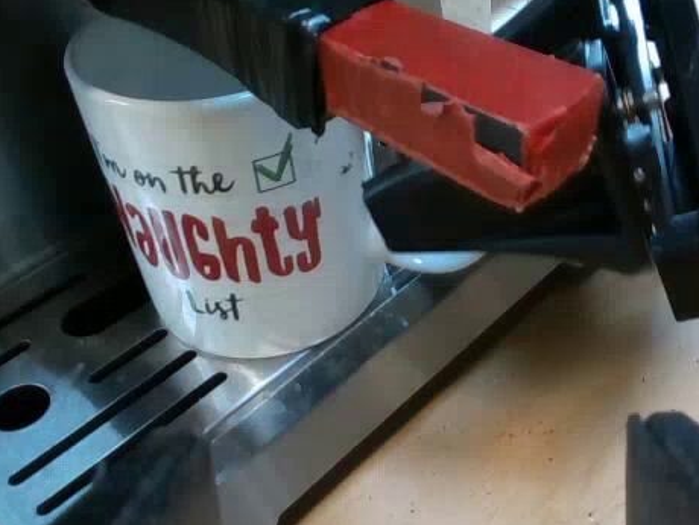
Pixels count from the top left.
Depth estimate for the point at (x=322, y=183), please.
0.263m

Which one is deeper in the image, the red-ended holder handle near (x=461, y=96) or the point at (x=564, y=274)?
the point at (x=564, y=274)

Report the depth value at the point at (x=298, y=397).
0.288m

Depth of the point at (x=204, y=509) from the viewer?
0.114m

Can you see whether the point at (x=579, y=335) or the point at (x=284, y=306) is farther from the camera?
the point at (x=579, y=335)

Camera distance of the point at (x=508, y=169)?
0.138m

